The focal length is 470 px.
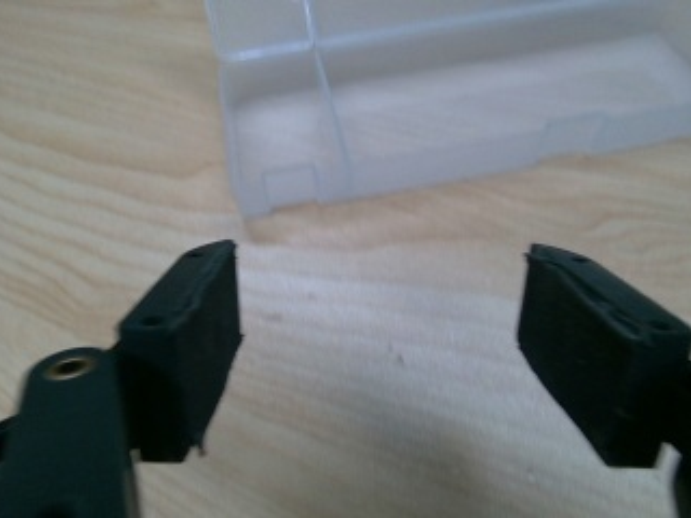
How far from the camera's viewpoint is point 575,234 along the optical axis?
0.548 ft

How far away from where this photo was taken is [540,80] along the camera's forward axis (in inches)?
8.34

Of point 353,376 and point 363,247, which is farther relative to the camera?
point 363,247

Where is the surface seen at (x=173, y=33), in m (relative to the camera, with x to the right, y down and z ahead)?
(-0.090, -0.119, 0.244)

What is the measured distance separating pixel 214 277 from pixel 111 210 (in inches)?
4.77

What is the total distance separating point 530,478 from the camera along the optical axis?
12.6 centimetres

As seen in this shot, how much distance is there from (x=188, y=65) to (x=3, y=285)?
0.13 meters

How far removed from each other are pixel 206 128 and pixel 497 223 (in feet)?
0.42

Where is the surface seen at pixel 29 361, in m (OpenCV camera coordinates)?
(-0.102, 0.033, 0.150)

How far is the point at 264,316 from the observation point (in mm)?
155

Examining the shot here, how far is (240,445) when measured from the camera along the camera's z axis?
13.4cm

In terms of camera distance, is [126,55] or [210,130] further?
[126,55]

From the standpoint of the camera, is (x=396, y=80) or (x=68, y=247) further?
(x=396, y=80)

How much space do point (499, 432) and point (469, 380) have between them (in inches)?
0.64

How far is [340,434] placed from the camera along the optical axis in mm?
134

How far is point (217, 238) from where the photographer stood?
0.17 metres

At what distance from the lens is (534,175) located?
0.598 ft

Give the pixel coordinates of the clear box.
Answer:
(489, 98)
